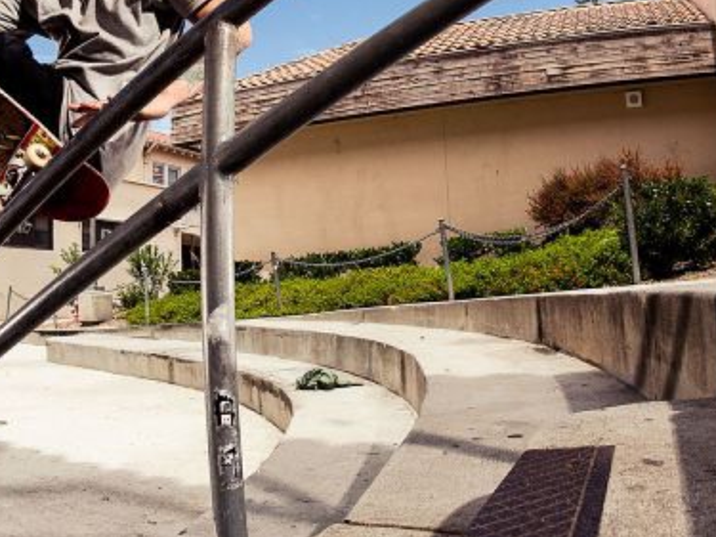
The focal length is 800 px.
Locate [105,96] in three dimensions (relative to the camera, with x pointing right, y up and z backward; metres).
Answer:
(-0.99, 0.68, -3.19)

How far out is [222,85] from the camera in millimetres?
1239

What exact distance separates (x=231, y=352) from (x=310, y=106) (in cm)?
38

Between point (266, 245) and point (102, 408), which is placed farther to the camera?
point (266, 245)

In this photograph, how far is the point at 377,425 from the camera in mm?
3711

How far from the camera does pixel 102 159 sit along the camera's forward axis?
232 cm

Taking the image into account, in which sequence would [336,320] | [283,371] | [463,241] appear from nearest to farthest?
[283,371] → [336,320] → [463,241]

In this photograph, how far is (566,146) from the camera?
479 inches

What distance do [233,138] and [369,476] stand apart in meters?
1.91

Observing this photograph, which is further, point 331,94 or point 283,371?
point 283,371

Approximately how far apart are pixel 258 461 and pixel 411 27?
350 cm

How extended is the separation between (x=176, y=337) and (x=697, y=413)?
397 inches

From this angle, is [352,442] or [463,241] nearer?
[352,442]

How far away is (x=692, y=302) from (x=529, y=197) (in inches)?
400

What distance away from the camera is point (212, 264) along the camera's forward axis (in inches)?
47.0

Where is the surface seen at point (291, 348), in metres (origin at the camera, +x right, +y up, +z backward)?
(-0.58, -0.69, -7.22)

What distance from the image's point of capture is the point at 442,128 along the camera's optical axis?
12863 millimetres

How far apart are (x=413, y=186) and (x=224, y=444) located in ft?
39.5

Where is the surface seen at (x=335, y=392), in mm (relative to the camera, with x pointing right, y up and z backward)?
(-119, -685, -4589)

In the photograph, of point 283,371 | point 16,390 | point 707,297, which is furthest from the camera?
point 16,390

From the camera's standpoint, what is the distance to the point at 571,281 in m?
7.92

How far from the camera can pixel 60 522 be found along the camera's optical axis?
335cm

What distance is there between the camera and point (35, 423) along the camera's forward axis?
18.3 feet
